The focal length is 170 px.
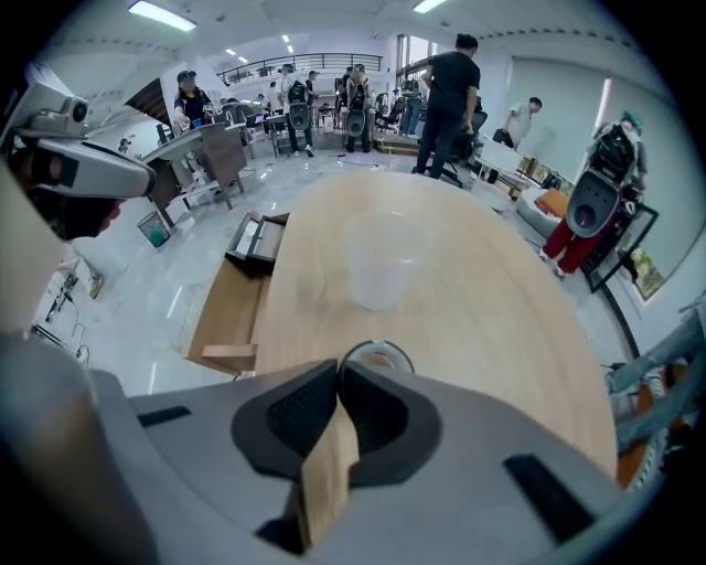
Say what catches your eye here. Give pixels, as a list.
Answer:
- little dark-rimmed ring [375,356]

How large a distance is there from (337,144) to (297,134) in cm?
81.2

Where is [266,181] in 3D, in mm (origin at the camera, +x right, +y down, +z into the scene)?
(-911, -1178, 1697)

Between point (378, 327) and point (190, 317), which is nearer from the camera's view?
point (378, 327)

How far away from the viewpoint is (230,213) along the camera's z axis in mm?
1249

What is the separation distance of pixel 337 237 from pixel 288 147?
354.7 centimetres

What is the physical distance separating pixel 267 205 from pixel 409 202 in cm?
132.9

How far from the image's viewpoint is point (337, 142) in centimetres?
280.2

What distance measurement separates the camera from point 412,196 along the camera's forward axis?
1.103ft

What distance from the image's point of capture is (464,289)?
179mm

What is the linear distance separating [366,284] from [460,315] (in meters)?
0.116

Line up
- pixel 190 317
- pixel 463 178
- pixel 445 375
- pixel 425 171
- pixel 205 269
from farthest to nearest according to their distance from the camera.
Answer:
pixel 463 178 → pixel 425 171 → pixel 205 269 → pixel 190 317 → pixel 445 375

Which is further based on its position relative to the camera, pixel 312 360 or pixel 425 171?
pixel 425 171

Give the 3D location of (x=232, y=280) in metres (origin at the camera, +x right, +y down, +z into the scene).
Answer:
(-0.215, 0.000, 0.287)

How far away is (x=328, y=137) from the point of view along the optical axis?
2716 millimetres

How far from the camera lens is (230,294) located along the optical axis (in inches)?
10.78

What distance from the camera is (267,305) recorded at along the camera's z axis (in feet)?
0.561

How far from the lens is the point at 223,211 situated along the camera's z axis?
129.0 centimetres
